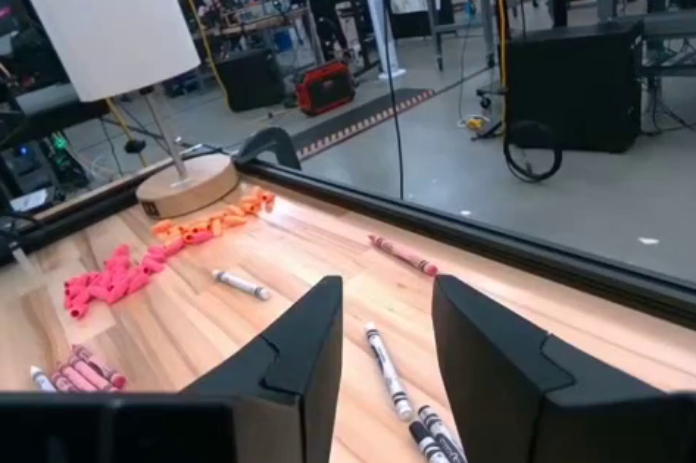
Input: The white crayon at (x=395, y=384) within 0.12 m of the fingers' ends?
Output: No
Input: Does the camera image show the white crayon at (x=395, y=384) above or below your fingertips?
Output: Below
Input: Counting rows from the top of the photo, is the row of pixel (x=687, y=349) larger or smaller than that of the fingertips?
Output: Larger
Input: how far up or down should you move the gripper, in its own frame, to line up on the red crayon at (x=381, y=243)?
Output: 13 cm down
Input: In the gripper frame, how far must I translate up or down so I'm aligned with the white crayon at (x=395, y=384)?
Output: 14 cm down
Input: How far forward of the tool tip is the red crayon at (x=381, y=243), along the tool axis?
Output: 31 cm
